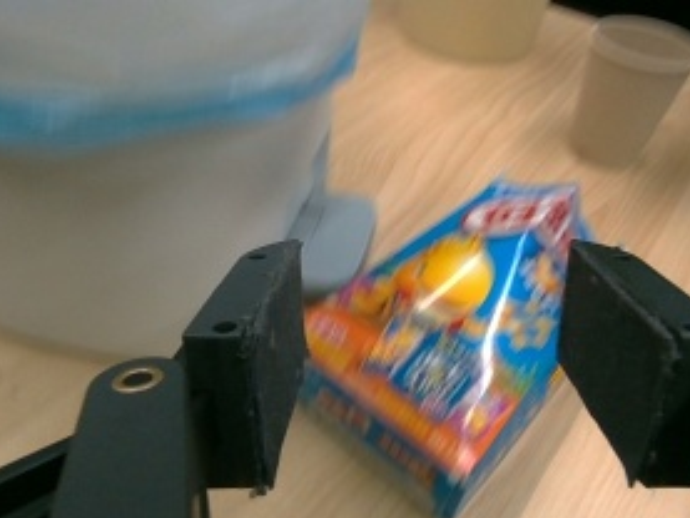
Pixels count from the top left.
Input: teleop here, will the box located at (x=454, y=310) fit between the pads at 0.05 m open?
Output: No
